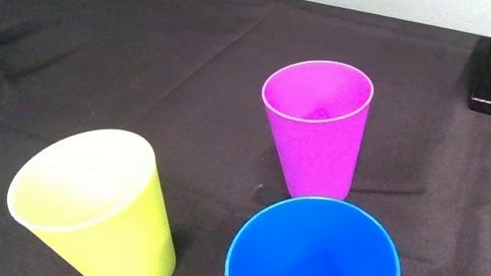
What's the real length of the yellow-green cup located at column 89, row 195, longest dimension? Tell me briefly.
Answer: Around 88 mm long.
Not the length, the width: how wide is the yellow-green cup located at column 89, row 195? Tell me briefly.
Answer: The yellow-green cup located at column 89, row 195: about 62 mm.
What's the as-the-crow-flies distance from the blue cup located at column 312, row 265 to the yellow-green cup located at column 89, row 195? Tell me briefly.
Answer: I'd say 125 mm.
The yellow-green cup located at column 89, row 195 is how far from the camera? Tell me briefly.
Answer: Approximately 210 mm.
